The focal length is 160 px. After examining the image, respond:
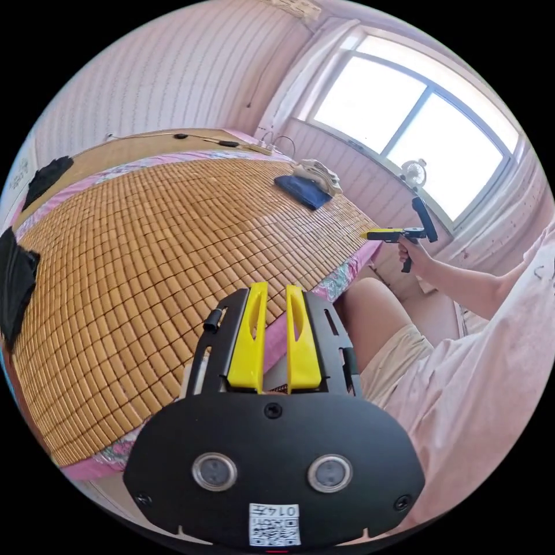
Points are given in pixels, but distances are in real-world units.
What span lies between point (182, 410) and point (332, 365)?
6.4 centimetres

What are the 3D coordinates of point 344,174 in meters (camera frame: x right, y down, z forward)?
(0.653, -1.089, 1.344)

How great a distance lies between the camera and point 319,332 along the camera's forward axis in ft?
0.272

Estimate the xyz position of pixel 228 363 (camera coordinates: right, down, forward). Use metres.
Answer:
(-0.023, 0.036, 0.066)

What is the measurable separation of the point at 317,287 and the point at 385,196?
4.823 feet

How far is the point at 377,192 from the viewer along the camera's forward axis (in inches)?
48.96

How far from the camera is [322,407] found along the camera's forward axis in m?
0.046

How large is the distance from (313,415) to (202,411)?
38 mm

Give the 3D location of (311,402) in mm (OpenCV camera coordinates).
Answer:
(11, 42, 48)

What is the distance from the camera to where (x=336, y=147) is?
1.242 metres

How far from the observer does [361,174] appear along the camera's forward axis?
4.103 ft

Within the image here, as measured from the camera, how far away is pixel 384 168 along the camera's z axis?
3.559 feet

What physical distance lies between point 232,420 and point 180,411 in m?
0.020

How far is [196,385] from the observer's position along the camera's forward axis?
0.184 feet

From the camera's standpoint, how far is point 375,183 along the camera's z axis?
121.3cm

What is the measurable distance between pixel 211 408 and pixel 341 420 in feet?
0.149

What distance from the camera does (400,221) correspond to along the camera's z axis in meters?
1.220
